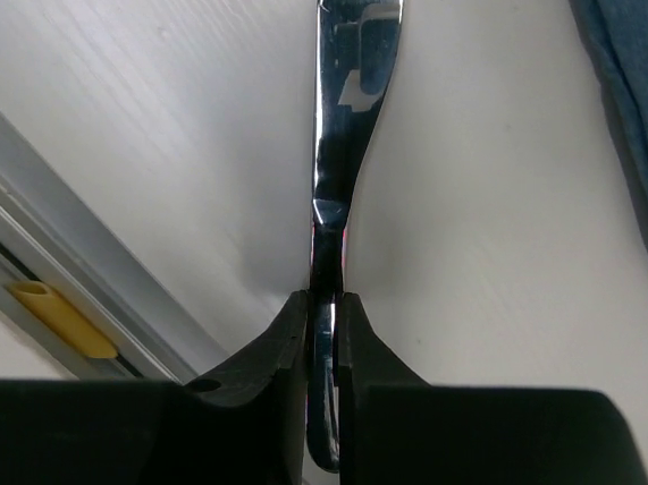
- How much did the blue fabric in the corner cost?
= The photo can't show what the blue fabric cost.
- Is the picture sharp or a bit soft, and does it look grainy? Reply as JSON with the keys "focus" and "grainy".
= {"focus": "a bit soft", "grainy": true}
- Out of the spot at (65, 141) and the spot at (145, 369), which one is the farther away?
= spot at (145, 369)
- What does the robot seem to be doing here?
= Gripping a shiny metal knife
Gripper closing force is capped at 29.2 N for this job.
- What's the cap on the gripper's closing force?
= 29.2 N
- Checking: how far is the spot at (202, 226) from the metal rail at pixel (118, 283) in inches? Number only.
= 1.4
